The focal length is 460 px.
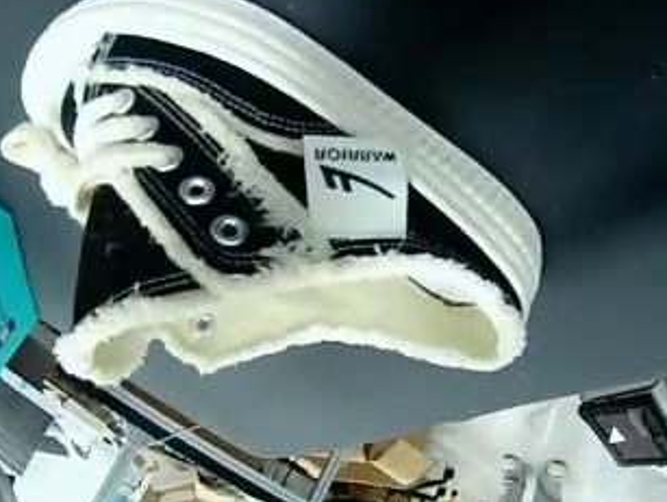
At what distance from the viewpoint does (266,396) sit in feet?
1.54

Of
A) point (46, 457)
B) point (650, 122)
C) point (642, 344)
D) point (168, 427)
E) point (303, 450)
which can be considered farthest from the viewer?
point (46, 457)

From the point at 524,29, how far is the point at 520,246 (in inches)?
3.34

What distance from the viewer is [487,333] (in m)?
0.19

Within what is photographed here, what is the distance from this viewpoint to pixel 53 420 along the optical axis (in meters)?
2.34

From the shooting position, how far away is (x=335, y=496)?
219.5cm

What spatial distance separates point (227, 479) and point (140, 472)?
0.36 meters

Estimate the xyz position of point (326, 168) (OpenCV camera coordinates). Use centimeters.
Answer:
(-0.2, -2.7, 14.7)

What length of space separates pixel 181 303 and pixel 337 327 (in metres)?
0.09

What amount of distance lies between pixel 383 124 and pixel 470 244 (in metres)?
0.05

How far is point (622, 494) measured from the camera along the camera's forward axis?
1.65 meters

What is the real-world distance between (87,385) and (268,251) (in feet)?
4.51

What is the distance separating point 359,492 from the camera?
7.291ft

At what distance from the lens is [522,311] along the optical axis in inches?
6.71

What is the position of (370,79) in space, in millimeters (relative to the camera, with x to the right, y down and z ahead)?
(15, -70, 176)

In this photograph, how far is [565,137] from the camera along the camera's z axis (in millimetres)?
153

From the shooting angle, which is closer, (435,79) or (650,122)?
(650,122)

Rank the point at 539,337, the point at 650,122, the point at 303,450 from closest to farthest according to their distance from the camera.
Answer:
the point at 650,122 < the point at 539,337 < the point at 303,450

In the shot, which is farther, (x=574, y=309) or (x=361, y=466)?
(x=361, y=466)

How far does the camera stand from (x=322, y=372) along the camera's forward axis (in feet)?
1.21

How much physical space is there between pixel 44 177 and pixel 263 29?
4.00 inches

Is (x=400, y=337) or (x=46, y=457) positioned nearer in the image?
(x=400, y=337)

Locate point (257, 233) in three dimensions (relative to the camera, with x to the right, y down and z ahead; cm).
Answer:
(-2.2, -0.6, 13.6)
